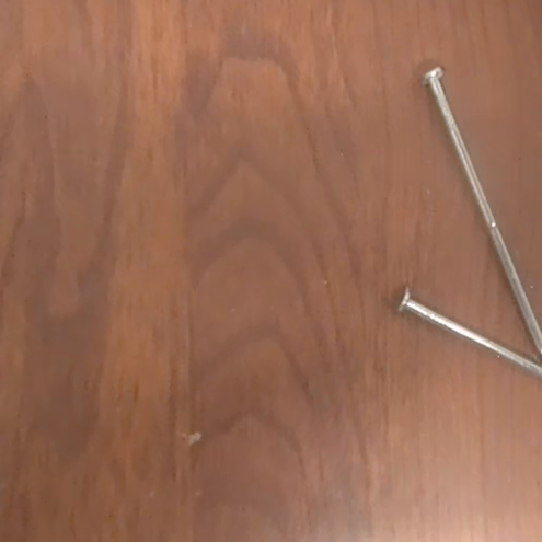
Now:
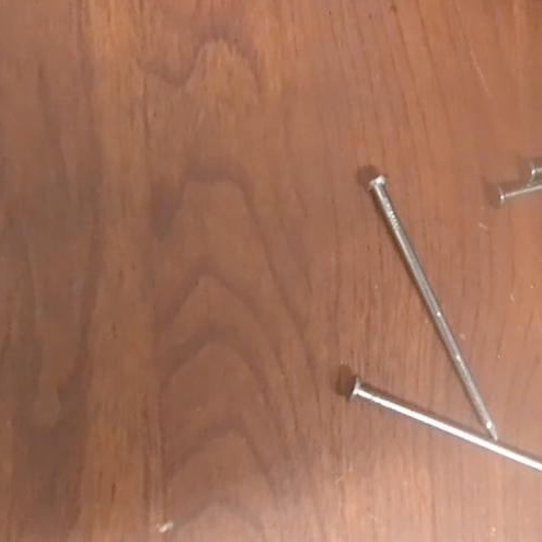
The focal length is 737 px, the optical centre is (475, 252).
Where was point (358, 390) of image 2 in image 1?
[407, 302]
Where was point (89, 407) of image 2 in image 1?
[112, 298]
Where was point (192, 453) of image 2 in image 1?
[224, 358]
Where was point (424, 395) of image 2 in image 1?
[475, 314]
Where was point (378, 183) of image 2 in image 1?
[434, 76]
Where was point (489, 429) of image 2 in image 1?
out of view
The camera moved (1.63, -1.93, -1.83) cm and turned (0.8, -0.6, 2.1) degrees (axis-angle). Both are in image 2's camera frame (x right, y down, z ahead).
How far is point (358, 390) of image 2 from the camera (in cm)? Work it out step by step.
Same point in image 1: (407, 302)
Lens distortion: small, but non-square pixels can throw off triangulation
Estimated depth ≈ 18.9 cm
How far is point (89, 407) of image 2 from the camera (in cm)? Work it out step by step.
Same point in image 1: (112, 298)
Lens distortion: small, but non-square pixels can throw off triangulation
Estimated depth ≈ 16.5 cm
